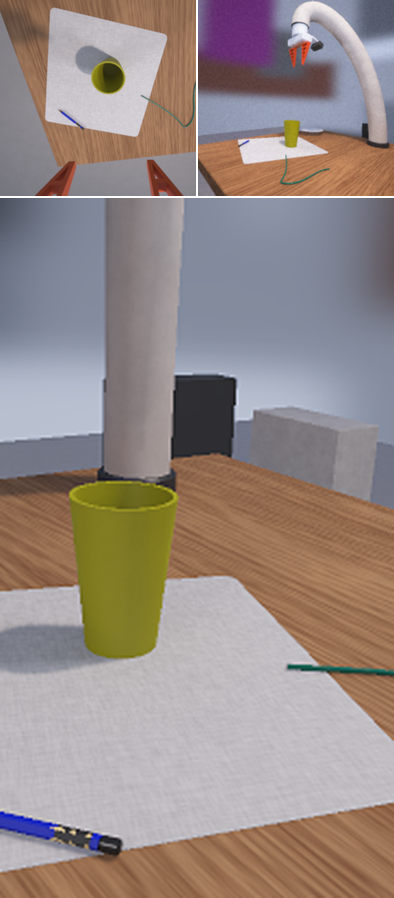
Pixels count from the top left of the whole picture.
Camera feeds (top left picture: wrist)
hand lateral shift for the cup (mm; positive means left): +26
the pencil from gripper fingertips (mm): 378
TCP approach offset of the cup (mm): 312
